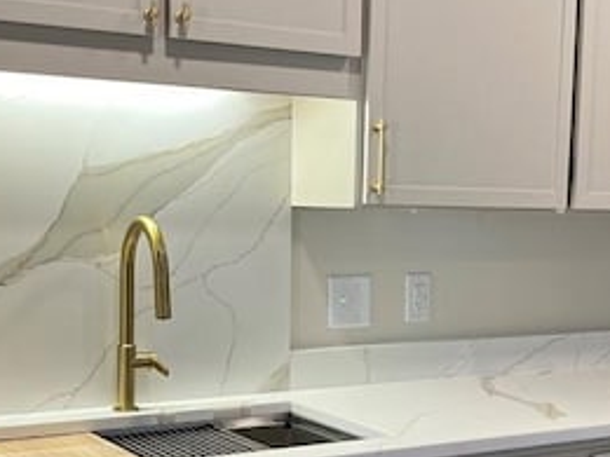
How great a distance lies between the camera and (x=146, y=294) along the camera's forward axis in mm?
2445

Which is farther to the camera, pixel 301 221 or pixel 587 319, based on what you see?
pixel 587 319

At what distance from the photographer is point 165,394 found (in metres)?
2.48

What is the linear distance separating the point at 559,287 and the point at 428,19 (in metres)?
1.03

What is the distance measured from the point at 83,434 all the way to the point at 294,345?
0.59 m

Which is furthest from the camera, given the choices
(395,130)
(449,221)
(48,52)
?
(449,221)

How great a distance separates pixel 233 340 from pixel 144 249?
1.00 feet

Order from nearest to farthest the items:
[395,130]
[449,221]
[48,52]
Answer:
[48,52] < [395,130] < [449,221]

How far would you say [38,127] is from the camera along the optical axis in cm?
232

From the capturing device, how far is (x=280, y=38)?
7.40 ft

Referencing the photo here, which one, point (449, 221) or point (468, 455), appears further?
point (449, 221)

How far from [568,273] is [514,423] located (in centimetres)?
94

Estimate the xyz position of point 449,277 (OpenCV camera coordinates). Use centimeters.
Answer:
(38, 13, 294)

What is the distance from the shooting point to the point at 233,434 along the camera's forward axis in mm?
2417

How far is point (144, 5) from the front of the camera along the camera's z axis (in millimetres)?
2109

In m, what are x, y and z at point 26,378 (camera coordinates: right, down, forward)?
(-0.58, 0.31, 2.32)

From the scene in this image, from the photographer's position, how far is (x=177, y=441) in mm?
2327

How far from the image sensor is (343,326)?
276 cm

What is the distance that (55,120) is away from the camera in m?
2.33

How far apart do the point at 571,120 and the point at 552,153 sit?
11 centimetres

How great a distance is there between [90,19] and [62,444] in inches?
32.8

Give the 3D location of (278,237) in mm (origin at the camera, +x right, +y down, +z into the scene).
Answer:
(-62, 23, 2614)
